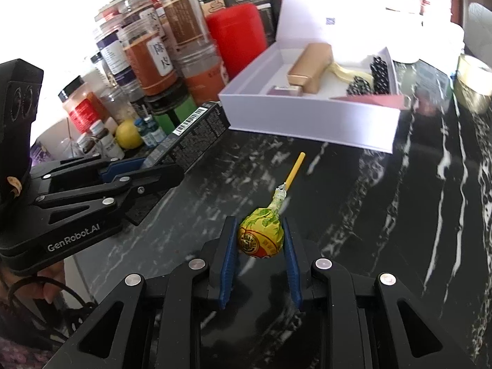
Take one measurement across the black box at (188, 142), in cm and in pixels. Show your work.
Real size ≈ 3.0 cm
Edges: (175, 129), (201, 155)
Apparent size = √((201 - 175)² + (155 - 129)²) = 37 px
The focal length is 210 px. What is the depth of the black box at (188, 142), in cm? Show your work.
Depth = focal length × real size / apparent size = 210 × 3.0 / 37 = 17.0 cm
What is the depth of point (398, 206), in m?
0.17
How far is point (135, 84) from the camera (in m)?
0.29
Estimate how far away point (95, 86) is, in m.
0.32
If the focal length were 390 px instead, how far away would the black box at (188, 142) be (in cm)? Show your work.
Depth = focal length × real size / apparent size = 390 × 3.0 / 37 = 31.6 cm
